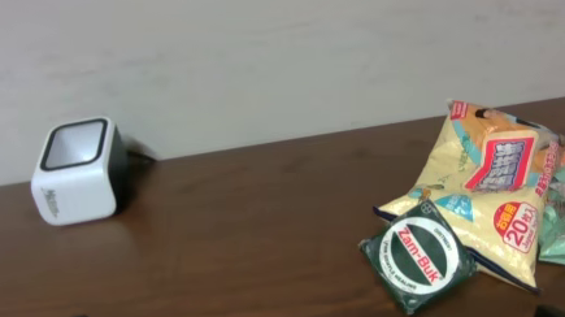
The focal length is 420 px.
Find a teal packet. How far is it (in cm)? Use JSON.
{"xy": [417, 255], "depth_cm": 30.8}
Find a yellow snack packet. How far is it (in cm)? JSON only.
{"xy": [489, 170], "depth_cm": 39.4}
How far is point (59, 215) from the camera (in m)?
0.47
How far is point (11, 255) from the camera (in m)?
0.46
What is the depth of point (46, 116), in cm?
56.1
